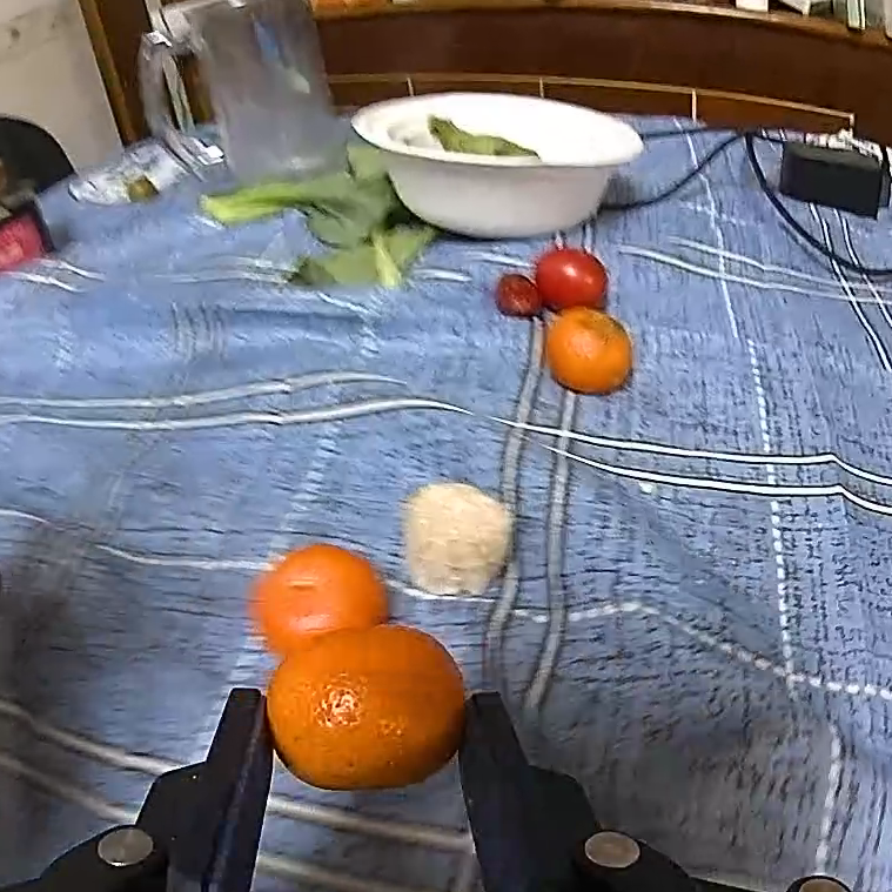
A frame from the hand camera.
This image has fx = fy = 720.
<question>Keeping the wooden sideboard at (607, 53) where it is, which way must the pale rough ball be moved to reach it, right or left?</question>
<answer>right</answer>
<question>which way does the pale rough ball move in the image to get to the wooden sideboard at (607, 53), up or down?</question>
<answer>up</answer>
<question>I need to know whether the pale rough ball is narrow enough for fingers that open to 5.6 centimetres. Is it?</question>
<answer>yes</answer>
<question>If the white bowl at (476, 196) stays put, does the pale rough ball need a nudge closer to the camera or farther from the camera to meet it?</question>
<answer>farther</answer>
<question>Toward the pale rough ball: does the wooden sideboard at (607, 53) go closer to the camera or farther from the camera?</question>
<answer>closer</answer>
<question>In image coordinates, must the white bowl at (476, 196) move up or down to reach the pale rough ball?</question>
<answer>down</answer>
